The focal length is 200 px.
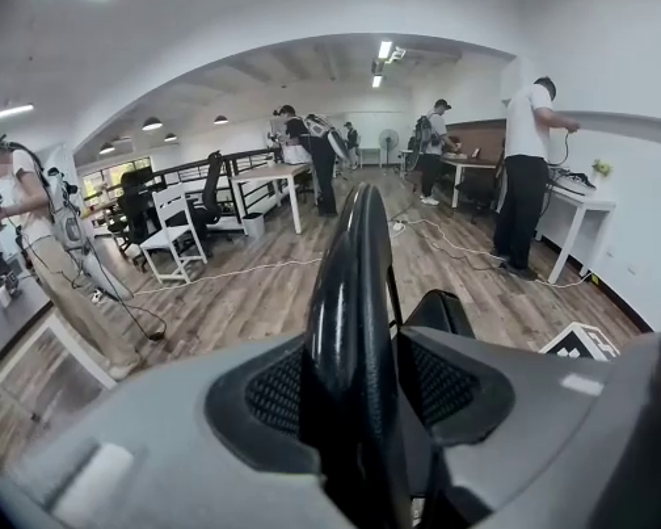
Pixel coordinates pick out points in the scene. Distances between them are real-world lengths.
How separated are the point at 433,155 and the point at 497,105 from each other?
4.207 feet

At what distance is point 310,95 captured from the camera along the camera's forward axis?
4.268 metres

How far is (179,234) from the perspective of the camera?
1674 millimetres

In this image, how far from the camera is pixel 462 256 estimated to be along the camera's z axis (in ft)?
5.445

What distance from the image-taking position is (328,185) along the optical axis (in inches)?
99.66

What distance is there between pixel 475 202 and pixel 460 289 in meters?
1.831

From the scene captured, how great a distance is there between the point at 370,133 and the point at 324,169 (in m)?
3.640

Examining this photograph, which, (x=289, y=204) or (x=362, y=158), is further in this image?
(x=362, y=158)

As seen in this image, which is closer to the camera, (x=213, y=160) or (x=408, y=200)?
(x=213, y=160)

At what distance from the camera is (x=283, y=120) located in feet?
7.496

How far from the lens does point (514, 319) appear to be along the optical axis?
99.1cm

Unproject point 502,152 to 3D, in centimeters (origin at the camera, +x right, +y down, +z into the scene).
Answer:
(212.0, -132.2, 162.7)

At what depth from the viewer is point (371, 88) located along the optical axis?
13.309 ft

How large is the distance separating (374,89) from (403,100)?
89.7 centimetres

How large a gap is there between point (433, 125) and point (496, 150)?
3.761ft

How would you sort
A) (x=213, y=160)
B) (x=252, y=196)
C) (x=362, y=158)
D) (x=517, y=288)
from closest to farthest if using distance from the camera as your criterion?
(x=517, y=288) < (x=213, y=160) < (x=252, y=196) < (x=362, y=158)

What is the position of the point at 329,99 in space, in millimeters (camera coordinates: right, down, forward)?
(-148, -4523, 4308)

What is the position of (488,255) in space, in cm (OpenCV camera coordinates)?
(155.7, -4.1, 159.5)

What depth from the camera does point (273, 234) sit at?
8.170 feet

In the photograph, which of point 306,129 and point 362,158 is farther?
point 362,158

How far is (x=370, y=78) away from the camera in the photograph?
388.1 centimetres

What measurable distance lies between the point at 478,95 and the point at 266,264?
411.5 centimetres

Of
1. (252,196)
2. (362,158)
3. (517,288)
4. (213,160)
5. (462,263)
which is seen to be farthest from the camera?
(362,158)
